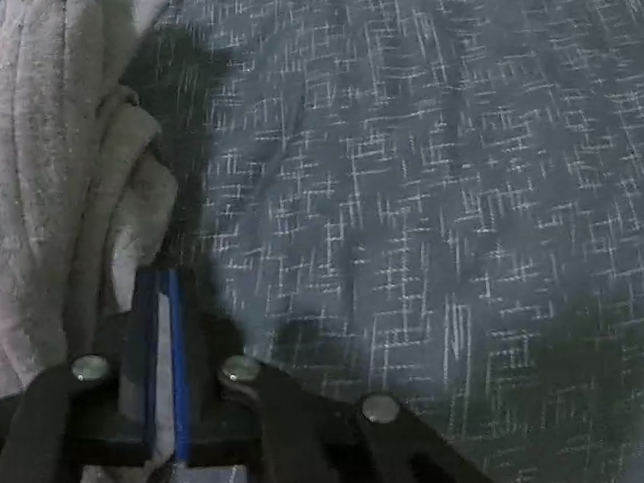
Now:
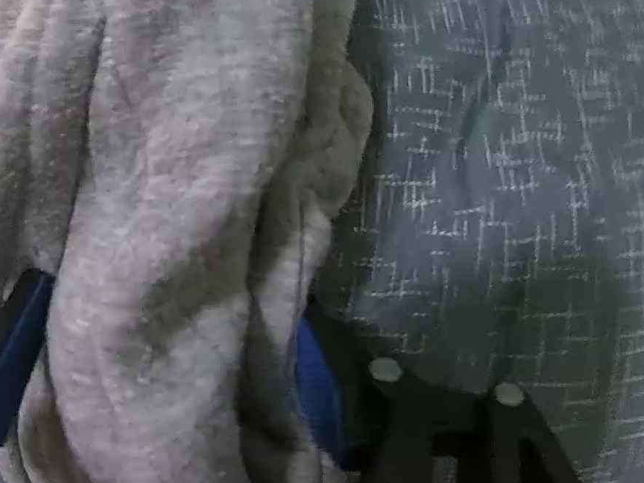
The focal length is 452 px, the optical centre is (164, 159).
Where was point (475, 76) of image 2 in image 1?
[272, 156]
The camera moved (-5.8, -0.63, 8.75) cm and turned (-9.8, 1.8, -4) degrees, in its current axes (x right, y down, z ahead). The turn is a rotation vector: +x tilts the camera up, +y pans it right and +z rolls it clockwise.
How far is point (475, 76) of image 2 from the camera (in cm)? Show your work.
Match in image 1: (272, 156)
Lens distortion: too large to triangulate
Depth ~ 11.9 cm
